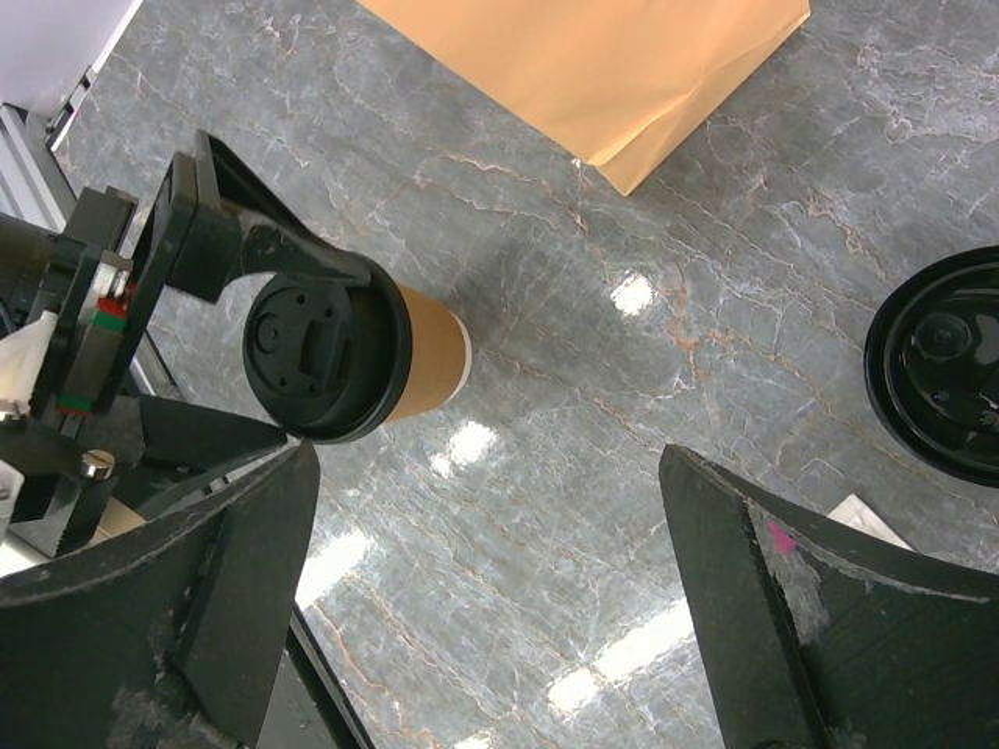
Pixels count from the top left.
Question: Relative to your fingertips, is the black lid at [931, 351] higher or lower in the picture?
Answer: higher

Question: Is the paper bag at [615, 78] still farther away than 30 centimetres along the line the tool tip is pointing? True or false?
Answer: false

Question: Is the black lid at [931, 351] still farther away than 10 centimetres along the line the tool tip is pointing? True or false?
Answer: false

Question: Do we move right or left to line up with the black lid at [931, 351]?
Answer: right

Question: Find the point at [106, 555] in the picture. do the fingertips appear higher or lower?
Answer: higher

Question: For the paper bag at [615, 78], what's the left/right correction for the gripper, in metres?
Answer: right 0.045 metres

